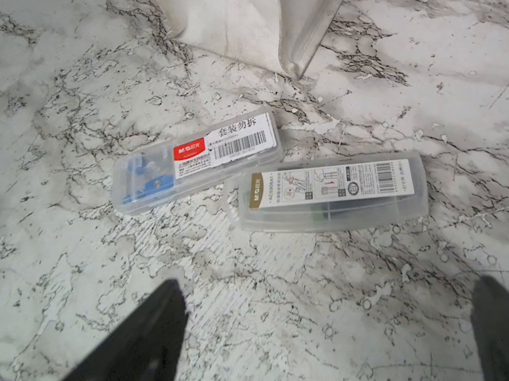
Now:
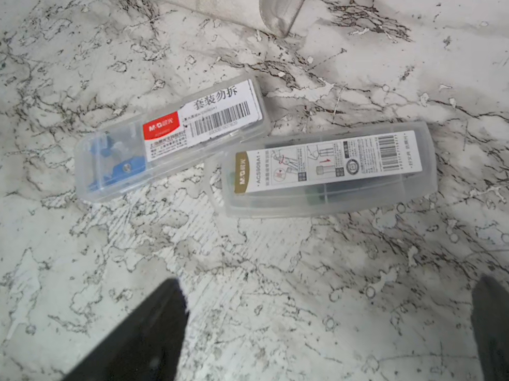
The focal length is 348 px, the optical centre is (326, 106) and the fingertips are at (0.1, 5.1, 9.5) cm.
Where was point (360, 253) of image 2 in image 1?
[359, 268]
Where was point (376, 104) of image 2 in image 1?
[377, 137]
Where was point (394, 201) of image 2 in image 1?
[390, 222]
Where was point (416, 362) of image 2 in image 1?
[407, 371]
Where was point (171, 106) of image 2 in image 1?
[198, 134]
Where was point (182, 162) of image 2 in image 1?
[205, 182]
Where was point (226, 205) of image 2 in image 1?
[241, 220]
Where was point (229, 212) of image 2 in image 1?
[244, 225]
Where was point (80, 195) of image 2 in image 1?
[114, 207]
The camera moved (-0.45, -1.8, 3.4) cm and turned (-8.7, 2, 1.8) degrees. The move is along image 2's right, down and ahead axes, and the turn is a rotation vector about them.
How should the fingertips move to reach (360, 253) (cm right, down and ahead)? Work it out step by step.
Same point in image 1: (359, 268)
Lens distortion: small
Corrected for the turn = (359, 268) rotated by (8.7, -2, -1.8) degrees = (349, 206)
Parallax in y = 206 - 253 = -47 px
Pixels from centre = 206 - 106 = 100 px
Depth = (focal length * move down - pixels from centre * move ahead) / parallax = (348 * (-1.8) - 100 * 3.4) / (-47) = (-626.4 - 340) / (-47) = -966.4 / (-47) = 20.6 cm
Right of the camera: about 2.0 cm
Down from the camera: about 8.2 cm
Offset = (right, down, depth) - fingertips = (2.0, 8.2, 20.6) - (0.1, 5.1, 9.5) = (1.9, 3.1, 11.1) cm
Between the fingers? no
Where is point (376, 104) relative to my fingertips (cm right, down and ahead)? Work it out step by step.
Same point in image 1: (377, 137)
Lens distortion: small, but non-square pixels can throw off triangulation
Depth: about 24.1 cm
Right of the camera = (x - centre x) * depth / focal length = (376 - 326) * 24.1 / 348 = 3.5 cm
Down from the camera = (y - centre y) * depth / focal length = (104 - 106) * 24.1 / 348 = -0.1 cm
Offset = (right, down, depth) - fingertips = (3.5, -0.1, 24.1) - (0.1, 5.1, 9.5) = (3.4, -5.2, 14.6) cm
Between the fingers? no
